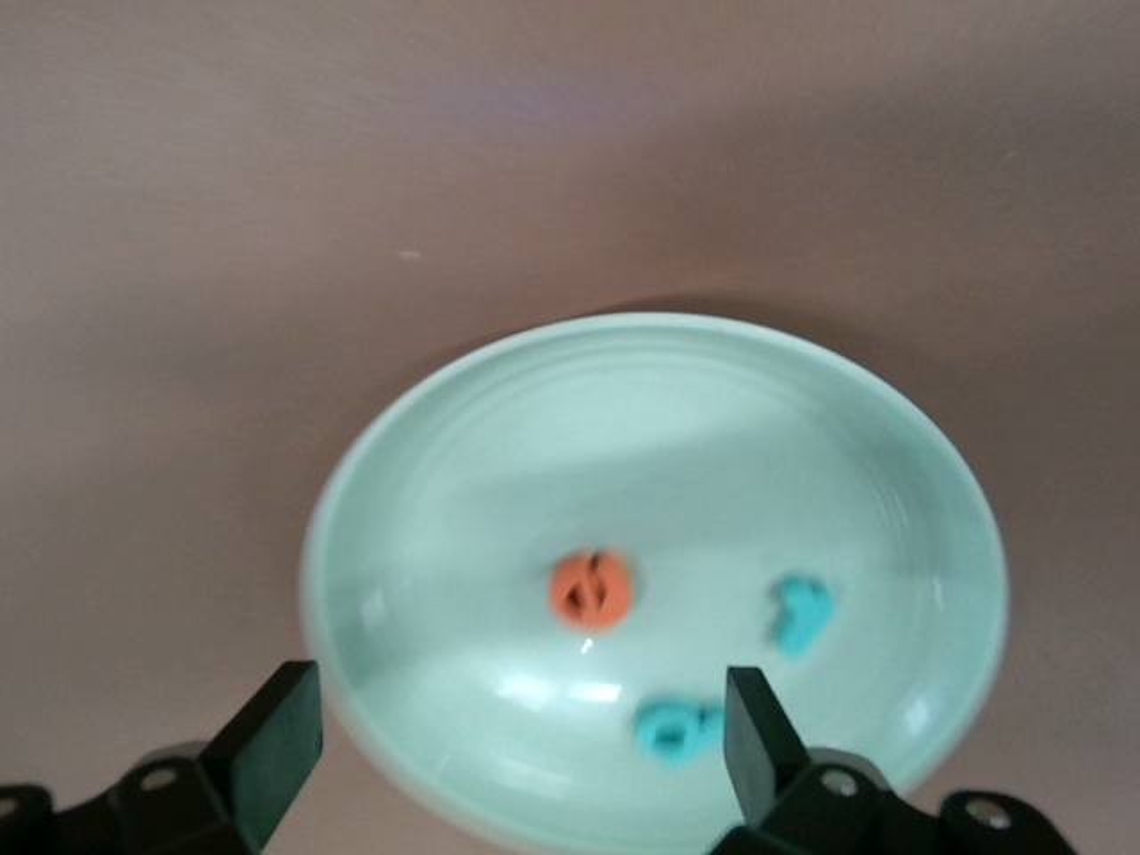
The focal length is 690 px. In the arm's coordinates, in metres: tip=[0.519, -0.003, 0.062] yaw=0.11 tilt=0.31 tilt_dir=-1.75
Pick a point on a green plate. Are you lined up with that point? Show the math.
Green plate: pixel (718, 449)
Where the gripper would land: (553, 551)
Error right in the picture ≈ 0.048 m
Error up in the picture ≈ 0.037 m
Picture right, in the arm's axes = (cos(yaw), sin(yaw)) = (cos(0.11), sin(0.11)) = (0.994, 0.110)
Picture up, in the arm's axes = (-sin(yaw), cos(yaw)) = (-0.110, 0.994)
Move = error right × picture right + error up × picture up = 0.048 × (0.994, 0.110) + 0.037 × (-0.110, 0.994) = (0.044, 0.042) m
Target = tip + move = (0.519, -0.003) + (0.044, 0.042) = (0.563, 0.039) m
Length of the move = √(0.044² + 0.042²) = 0.061 m
Lined up (within 0.02 m)? 0.061 ≥ 0.02, so no
